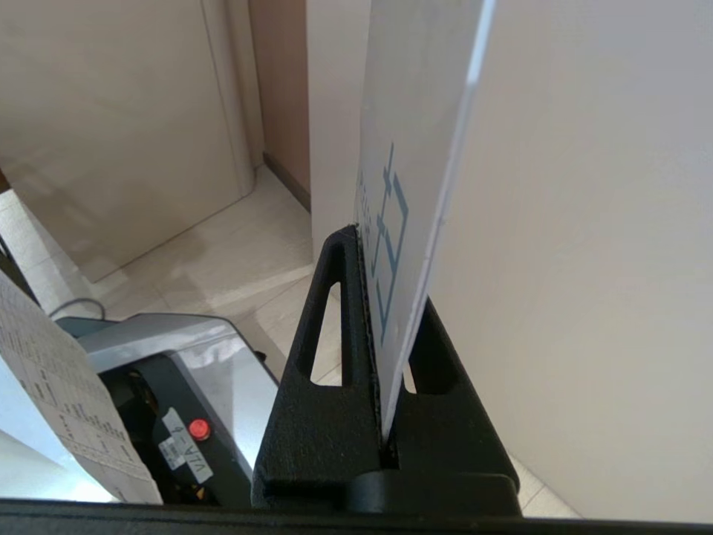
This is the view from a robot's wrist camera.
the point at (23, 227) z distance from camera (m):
1.05
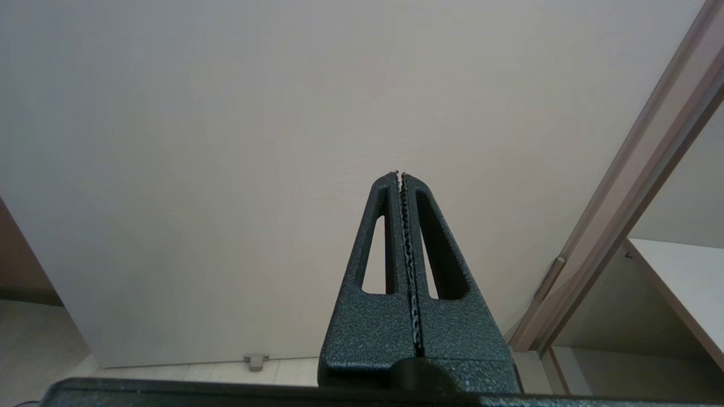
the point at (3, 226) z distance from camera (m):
0.78
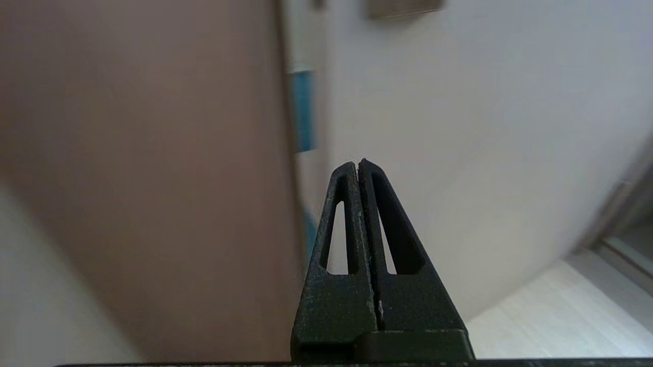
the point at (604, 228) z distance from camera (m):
1.03
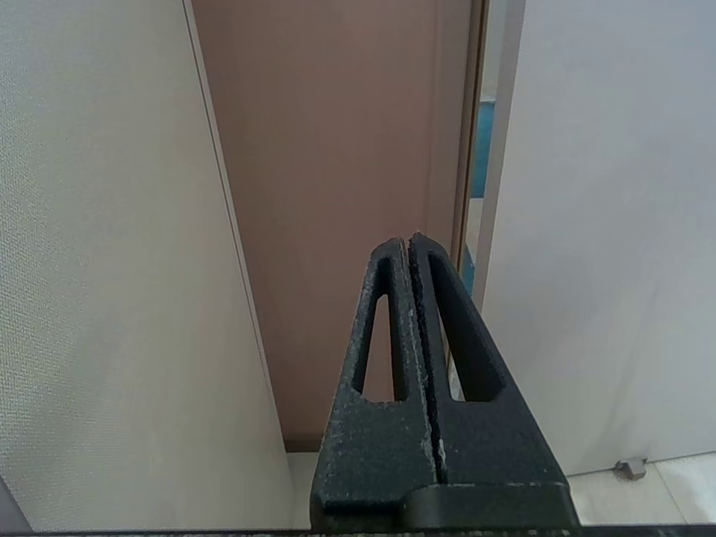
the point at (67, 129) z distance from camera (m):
0.25
